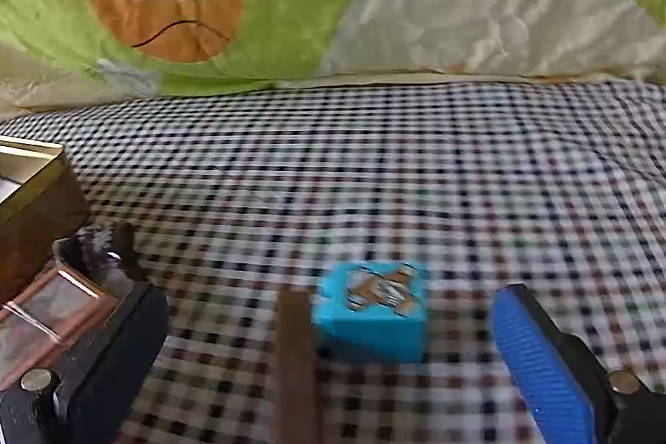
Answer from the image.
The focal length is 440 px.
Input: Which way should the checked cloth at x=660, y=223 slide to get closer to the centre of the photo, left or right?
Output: left
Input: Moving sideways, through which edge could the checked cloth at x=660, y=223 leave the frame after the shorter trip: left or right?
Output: right
